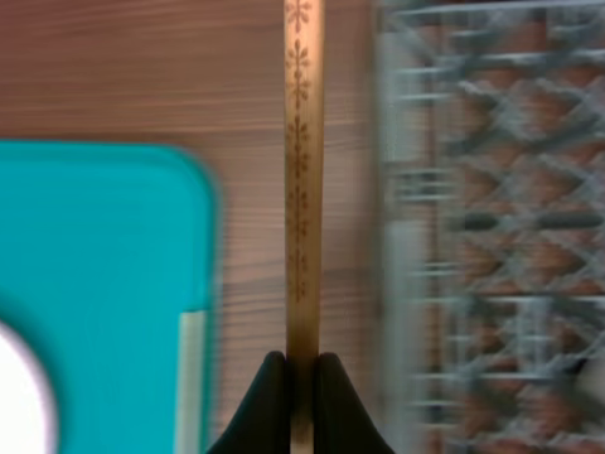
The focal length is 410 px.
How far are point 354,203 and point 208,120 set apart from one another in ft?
0.420

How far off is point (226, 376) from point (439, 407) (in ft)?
0.514

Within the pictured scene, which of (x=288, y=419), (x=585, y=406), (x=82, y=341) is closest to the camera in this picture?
(x=288, y=419)

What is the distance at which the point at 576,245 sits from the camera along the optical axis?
0.284 meters

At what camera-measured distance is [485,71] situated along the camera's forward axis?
28.7cm

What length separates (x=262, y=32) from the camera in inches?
12.15

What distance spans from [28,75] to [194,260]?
0.669 ft

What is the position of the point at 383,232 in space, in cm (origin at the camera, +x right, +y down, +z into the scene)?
(5.9, 0.4, 29.9)

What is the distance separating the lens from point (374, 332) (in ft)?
0.986

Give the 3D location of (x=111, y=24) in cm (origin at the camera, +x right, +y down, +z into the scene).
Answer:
(-15.1, -16.0, 31.8)

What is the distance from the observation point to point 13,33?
12.80 inches

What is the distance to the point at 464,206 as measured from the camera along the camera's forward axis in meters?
0.290

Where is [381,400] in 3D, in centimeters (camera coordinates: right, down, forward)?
(5.7, 12.6, 29.8)

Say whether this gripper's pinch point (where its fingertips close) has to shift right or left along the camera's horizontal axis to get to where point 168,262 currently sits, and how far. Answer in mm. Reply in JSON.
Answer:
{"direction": "left", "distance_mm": 102}

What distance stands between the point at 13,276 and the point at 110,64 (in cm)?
18.6

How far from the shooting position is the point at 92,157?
1.038 feet

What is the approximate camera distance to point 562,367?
0.278 meters

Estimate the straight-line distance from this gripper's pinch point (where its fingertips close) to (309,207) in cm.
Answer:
4.1

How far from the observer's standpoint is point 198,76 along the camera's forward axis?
1.026 feet

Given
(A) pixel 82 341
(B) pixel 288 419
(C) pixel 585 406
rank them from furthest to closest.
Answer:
(A) pixel 82 341 > (C) pixel 585 406 > (B) pixel 288 419

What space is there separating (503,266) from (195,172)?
23.4cm

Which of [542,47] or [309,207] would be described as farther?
[542,47]

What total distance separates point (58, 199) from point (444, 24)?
31.6 cm

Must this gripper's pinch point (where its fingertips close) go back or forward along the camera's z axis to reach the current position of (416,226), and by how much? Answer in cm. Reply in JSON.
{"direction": "forward", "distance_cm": 19.6}

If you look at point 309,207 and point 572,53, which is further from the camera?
point 572,53

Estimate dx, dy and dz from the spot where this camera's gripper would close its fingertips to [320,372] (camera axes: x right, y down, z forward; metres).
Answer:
(0.004, -0.005, -0.013)

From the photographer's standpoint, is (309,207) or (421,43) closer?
(309,207)
